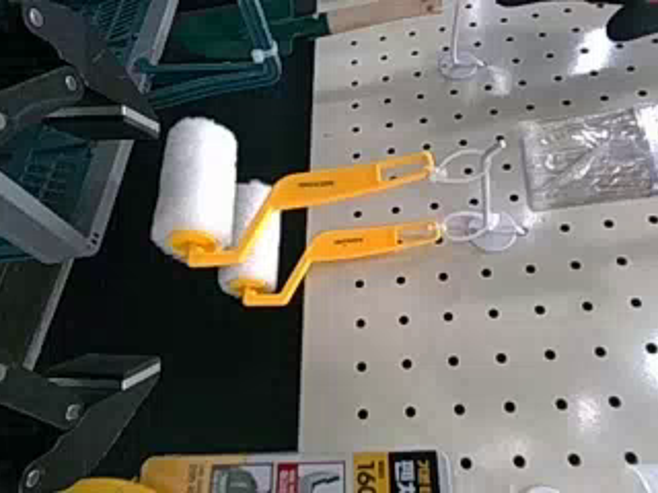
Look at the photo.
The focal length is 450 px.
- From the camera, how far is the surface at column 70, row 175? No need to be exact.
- The camera is 314 mm from the surface at column 70, row 175.
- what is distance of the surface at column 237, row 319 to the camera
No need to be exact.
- 363 mm, roughly.
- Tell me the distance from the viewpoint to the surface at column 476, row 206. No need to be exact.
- 325 mm or so.
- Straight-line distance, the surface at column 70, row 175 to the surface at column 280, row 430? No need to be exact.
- roughly 228 mm
